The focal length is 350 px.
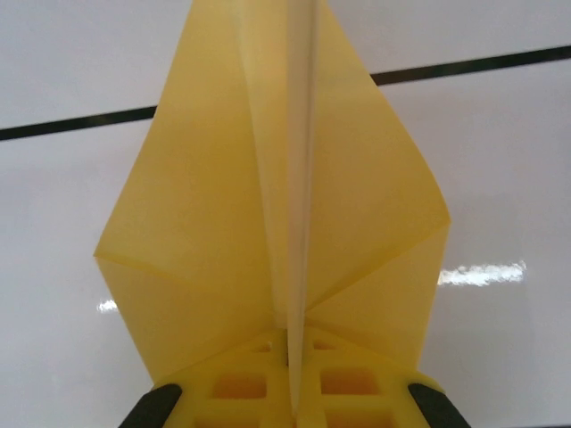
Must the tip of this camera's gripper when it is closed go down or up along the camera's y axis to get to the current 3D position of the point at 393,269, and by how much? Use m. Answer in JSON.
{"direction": "up", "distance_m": 0.020}

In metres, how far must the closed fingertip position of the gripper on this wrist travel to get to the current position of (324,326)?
0.01

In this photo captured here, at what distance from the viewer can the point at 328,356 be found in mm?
73

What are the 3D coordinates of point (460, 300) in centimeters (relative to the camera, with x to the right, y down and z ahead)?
(4.8, 2.2, 9.5)

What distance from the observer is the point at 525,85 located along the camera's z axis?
0.10 meters

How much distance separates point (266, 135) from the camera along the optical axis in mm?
99

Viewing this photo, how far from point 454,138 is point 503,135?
1.3cm

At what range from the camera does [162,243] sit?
0.10m

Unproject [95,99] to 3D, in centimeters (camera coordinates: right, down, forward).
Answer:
(-5.8, -3.6, 10.7)

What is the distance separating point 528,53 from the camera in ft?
0.32

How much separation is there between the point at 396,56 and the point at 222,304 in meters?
0.09

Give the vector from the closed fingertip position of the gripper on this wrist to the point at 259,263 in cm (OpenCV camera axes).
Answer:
(-0.9, -2.2, 0.3)

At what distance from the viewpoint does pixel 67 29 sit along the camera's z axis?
11.0cm

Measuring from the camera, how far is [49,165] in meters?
0.11

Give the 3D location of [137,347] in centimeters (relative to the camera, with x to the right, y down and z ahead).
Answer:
(-4.2, 3.7, 9.9)

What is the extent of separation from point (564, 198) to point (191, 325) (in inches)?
4.22

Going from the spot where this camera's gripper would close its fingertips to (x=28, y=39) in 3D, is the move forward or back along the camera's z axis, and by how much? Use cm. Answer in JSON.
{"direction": "forward", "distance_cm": 1.7}

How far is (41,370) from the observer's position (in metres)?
0.10

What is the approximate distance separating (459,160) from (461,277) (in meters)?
0.03

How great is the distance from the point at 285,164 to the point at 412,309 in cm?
5.2

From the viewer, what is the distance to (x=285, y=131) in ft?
0.33

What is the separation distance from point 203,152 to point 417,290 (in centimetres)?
7.0
